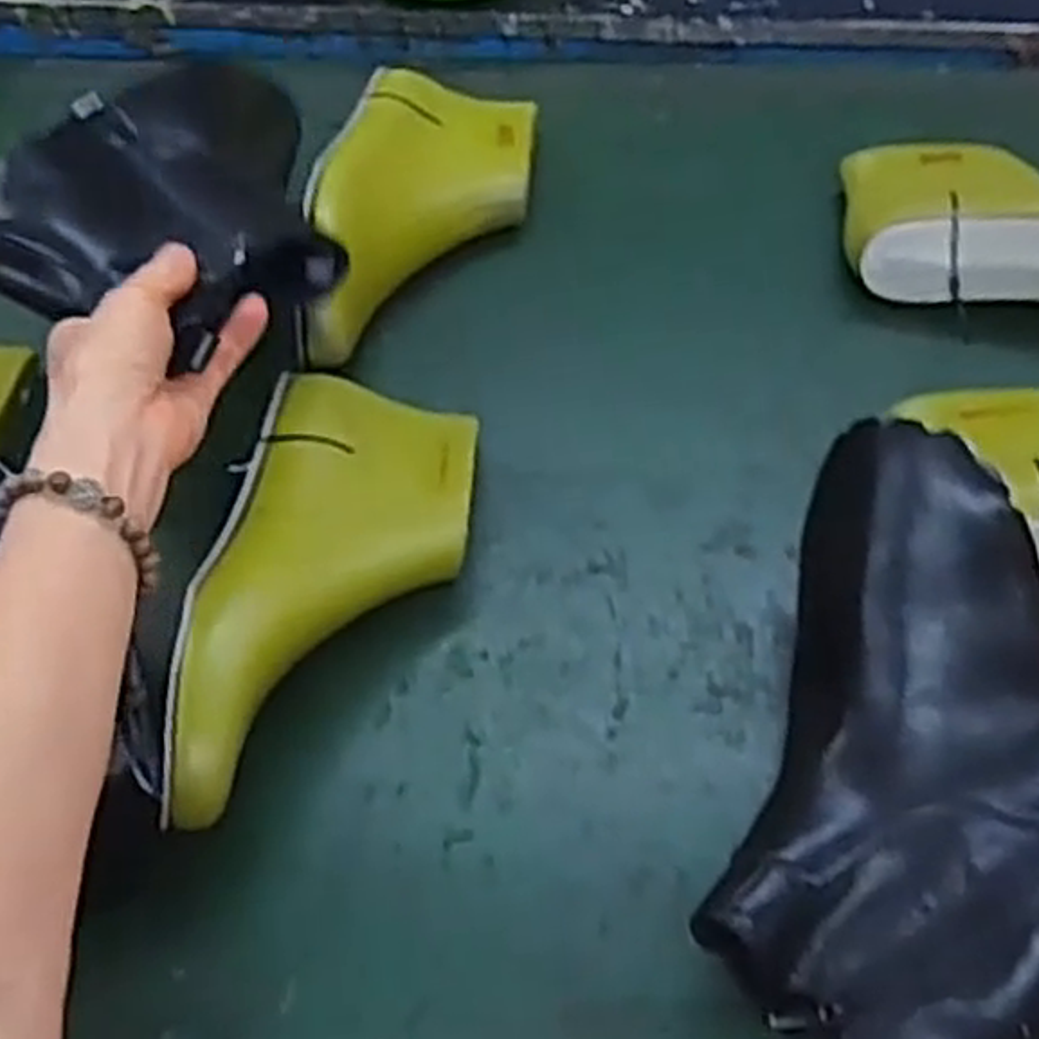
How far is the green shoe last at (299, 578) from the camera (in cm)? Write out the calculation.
Endpoints: (389, 397), (195, 831)
True size ≈ 22.3 cm
Size in the image = √((389 − 195)² + (831 − 397)²) = 475 px
Focal length ≈ 1280 px
Distance = focal length × true size ÷ size in the image = 1280 × 22.3 ÷ 475 = 60.1 cm
